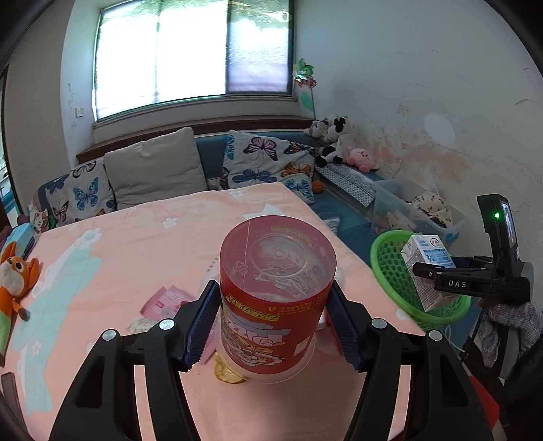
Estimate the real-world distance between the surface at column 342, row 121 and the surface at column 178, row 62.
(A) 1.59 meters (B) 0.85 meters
(A) 1.59 meters

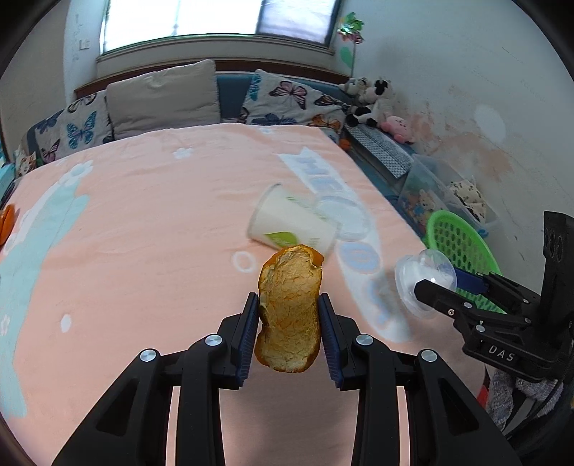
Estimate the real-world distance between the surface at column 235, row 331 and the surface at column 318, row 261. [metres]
0.06 meters

